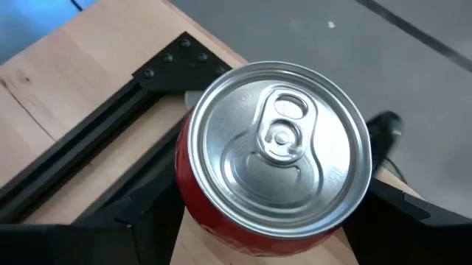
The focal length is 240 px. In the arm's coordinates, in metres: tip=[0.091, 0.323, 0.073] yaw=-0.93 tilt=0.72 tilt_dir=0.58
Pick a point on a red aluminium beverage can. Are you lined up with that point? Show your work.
Red aluminium beverage can: pixel (272, 165)
Going straight down, the gripper lands at: (259, 176)
Gap right in the image ≈ -0.003 m
Gap up in the image ≈ -0.005 m (measured in the arm's xy plane; from this camera angle, the point appears above the landing spot)
Image right, in the arm's axes = (cos(yaw), sin(yaw)) = (cos(-0.93), sin(-0.93)) = (0.598, -0.802)
Image up, in the arm's axes = (-sin(yaw), cos(yaw)) = (0.802, 0.598)
Move = gap right × image right + gap up × image up = -0.003 × (0.598, -0.802) + (-0.005) × (0.802, 0.598) = (-0.006, -0.001) m
New position = tip + move = (0.091, 0.323) + (-0.006, -0.001) = (0.085, 0.322) m
Length of the move = √((-0.006)² + (-0.001)²) = 0.006 m
Lined up (within 0.02 m)? 0.006 < 0.02, so yes
